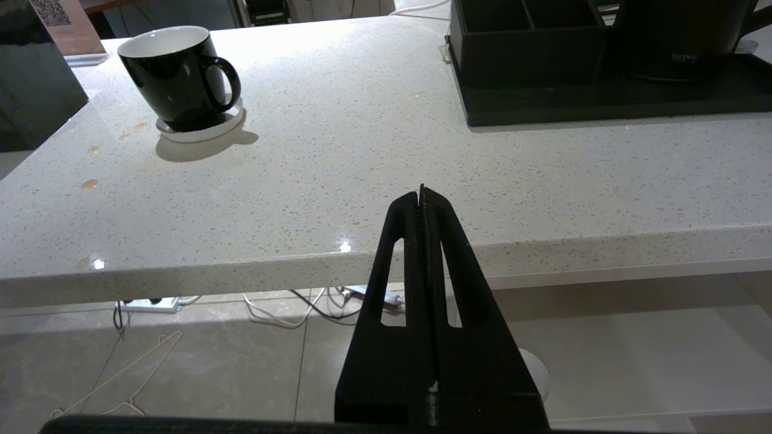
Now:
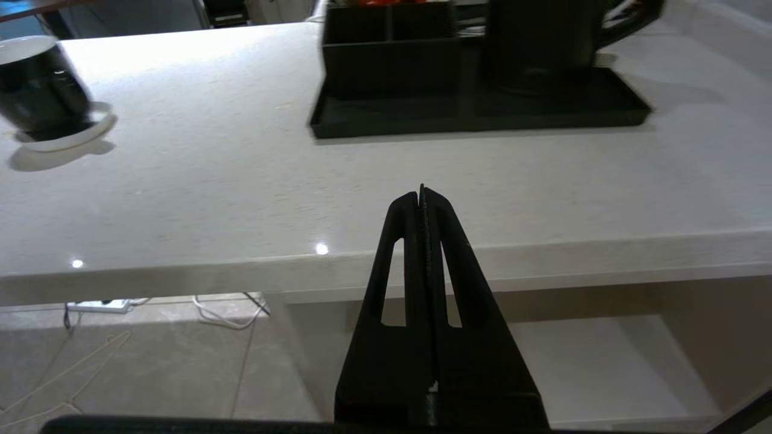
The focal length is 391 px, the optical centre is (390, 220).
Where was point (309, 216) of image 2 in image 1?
[502, 202]
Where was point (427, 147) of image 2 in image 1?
[590, 134]
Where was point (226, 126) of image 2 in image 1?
[371, 115]
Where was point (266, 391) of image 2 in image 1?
[325, 389]
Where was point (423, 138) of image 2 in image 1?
[581, 125]
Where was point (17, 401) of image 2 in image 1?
[78, 400]
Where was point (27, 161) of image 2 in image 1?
[175, 152]
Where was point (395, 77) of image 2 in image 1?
[530, 65]
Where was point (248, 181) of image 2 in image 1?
[421, 169]
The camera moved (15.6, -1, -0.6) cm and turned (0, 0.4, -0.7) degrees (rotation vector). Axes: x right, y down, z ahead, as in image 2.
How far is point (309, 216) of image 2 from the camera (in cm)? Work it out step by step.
Match in image 1: (502, 202)
Lens distortion: small
Without the rotation = (502, 202) rotated by (0, -0.4, 0.7) degrees = (499, 203)
Disparity in x = 499 − 309 = 190 px
Pixels from centre = 499 − 390 = 109 px
Depth = (focal length × move right − pixels from centre × move ahead) ÷ disparity = (391 × 15.6 − 109 × (-0.6)) ÷ 190 = (6099.6 − (-65.4)) ÷ 190 = 6165 ÷ 190 = 32.4 cm
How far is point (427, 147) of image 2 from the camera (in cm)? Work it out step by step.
Match in image 1: (590, 134)
Lens distortion: small
Without the rotation = (590, 134) rotated by (0, -0.4, 0.7) degrees = (588, 137)
Disparity in x = 588 − 427 = 161 px
Pixels from centre = 588 − 390 = 198 px
Depth = (focal length × move right − pixels from centre × move ahead) ÷ disparity = (391 × 15.6 − 198 × (-0.6)) ÷ 161 = (6099.6 − (-118.8)) ÷ 161 = 6218.4 ÷ 161 = 38.6 cm
